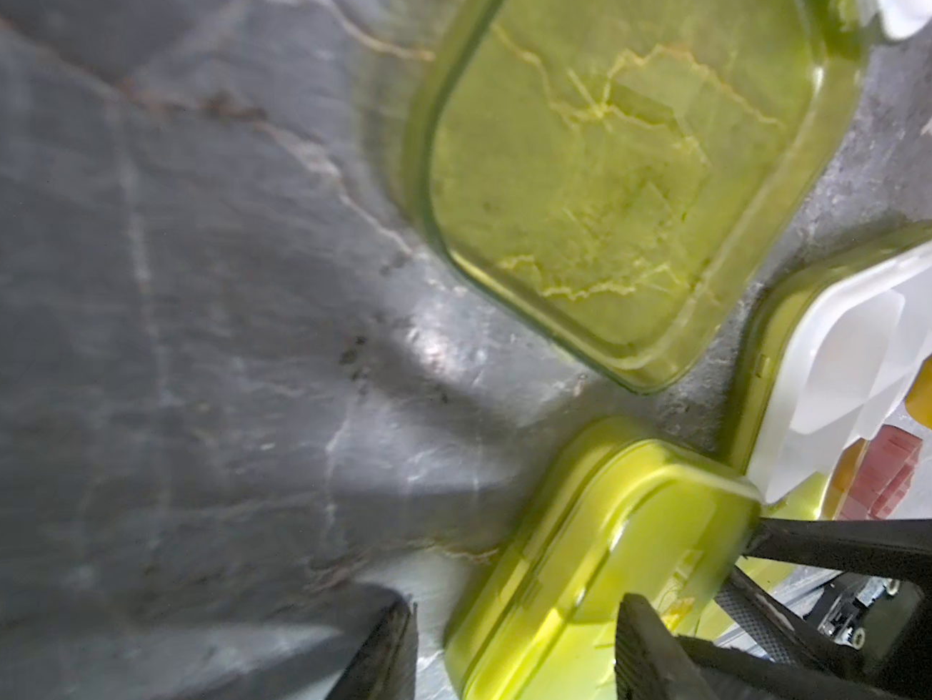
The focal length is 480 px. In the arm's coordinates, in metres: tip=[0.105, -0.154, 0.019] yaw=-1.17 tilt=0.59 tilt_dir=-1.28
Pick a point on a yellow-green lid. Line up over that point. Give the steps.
Yellow-green lid: pixel (632, 111)
Going straight down, the gripper lands at: (514, 630)
Gap right in the image ≈ 0.027 m
Gap up in the image ≈ 0.085 m
Image right, in the arm's axes = (cos(yaw), sin(yaw)) = (cos(-1.17), sin(-1.17)) = (0.390, -0.921)
Image up, in the arm's axes = (-sin(yaw), cos(yaw)) = (0.921, 0.390)
Move = gap right × image right + gap up × image up = 0.027 × (0.390, -0.921) + 0.085 × (0.921, 0.390) = (0.089, 0.008) m
Goal = tip + move = (0.105, -0.154) + (0.089, 0.008) = (0.194, -0.146) m
Length of the move = √(0.089² + 0.008²) = 0.089 m
Lined up already (within 0.02 m)? 0.089 ≥ 0.02, so no
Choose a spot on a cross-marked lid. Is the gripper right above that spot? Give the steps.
Cross-marked lid: pixel (841, 302)
Going straight down, the gripper lands at: (514, 630)
Gap right in the image ≈ 0.091 m
Gap up in the image ≈ 0.045 m
Image right, in the arm's axes = (cos(yaw), sin(yaw)) = (cos(-1.17), sin(-1.17)) = (0.390, -0.921)
Image up, in the arm's axes = (-sin(yaw), cos(yaw)) = (0.921, 0.390)
Move = gap right × image right + gap up × image up = 0.091 × (0.390, -0.921) + 0.045 × (0.921, 0.390) = (0.077, -0.066) m
Goal = tip + move = (0.105, -0.154) + (0.077, -0.066) = (0.182, -0.220) m
Length of the move = √(0.077² + (-0.066)²) = 0.101 m
Lined up (within 0.02 m)? 0.101 ≥ 0.02, so no
